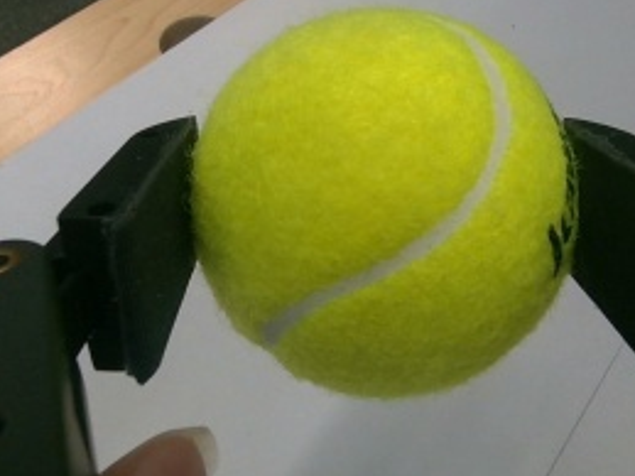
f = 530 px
Input: Looking at the yellow tennis ball at (383, 202), how wide is it? I need it in metres.
Output: 0.067 m
Input: which one is more distant the yellow tennis ball at (383, 202) or the wooden strip at (8, 92)
Output: the wooden strip
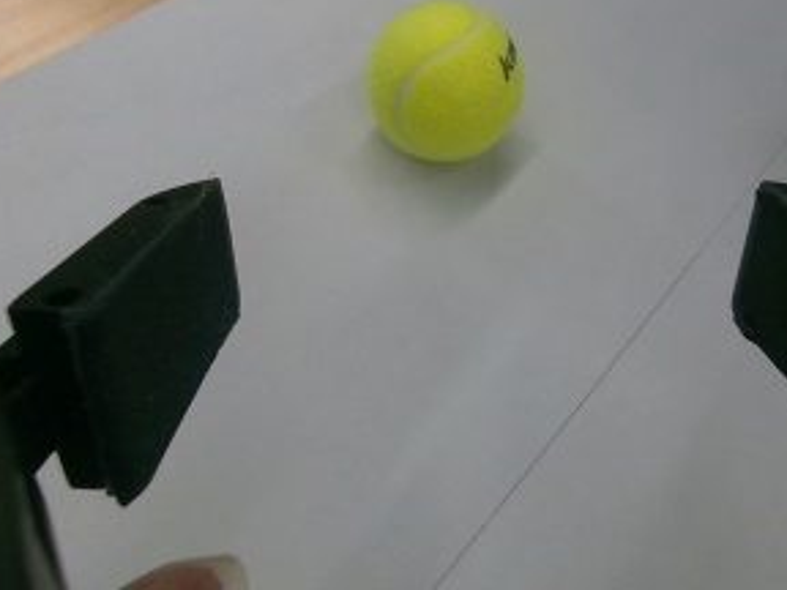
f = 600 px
Input: Looking at the ball at (444, 77), how wide is it? I need it in metres.
Output: 0.063 m
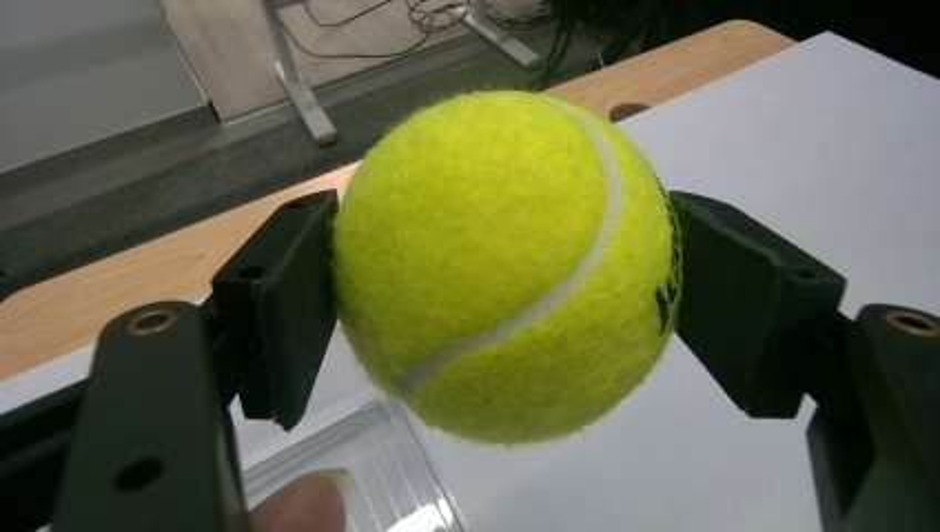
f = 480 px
Input: Looking at the tennis ball at (504, 267), how wide is it? I need it in metres.
Output: 0.067 m
